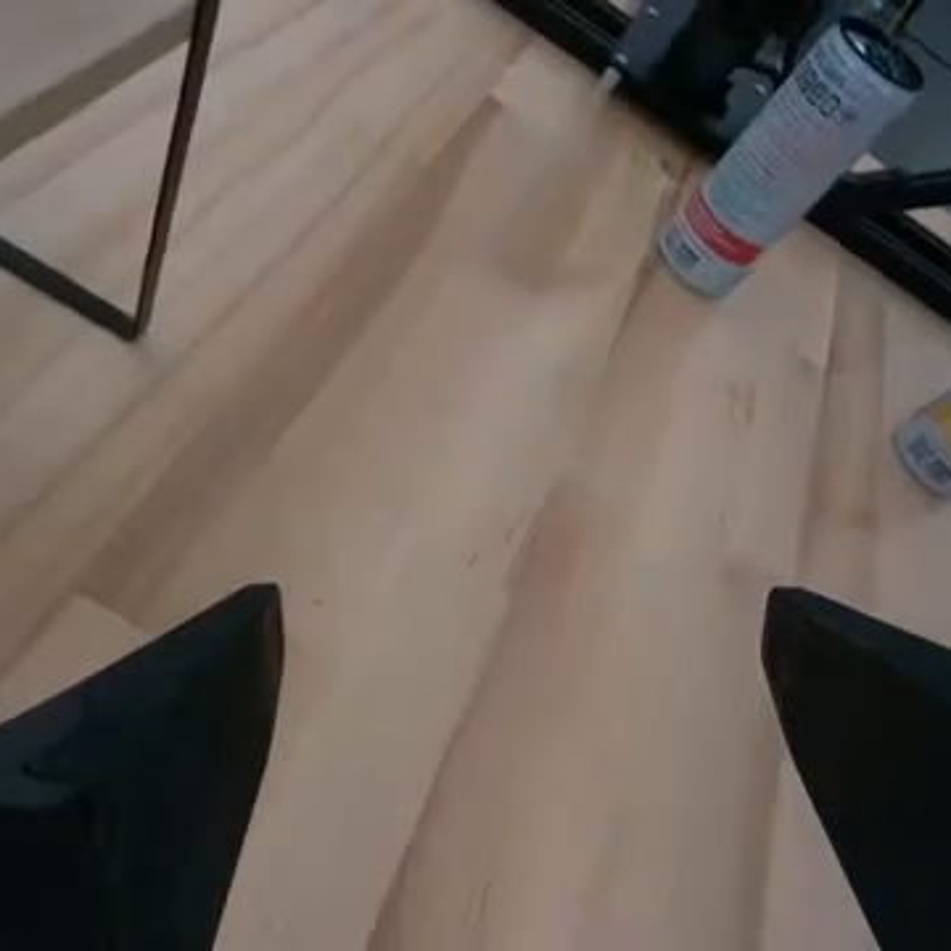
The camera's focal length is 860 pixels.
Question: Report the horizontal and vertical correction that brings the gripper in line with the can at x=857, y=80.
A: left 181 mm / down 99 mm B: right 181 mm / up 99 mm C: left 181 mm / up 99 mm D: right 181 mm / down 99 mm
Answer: B: right 181 mm / up 99 mm

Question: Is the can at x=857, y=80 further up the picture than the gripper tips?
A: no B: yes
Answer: B: yes

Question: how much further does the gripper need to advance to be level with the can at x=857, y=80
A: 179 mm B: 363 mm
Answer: B: 363 mm

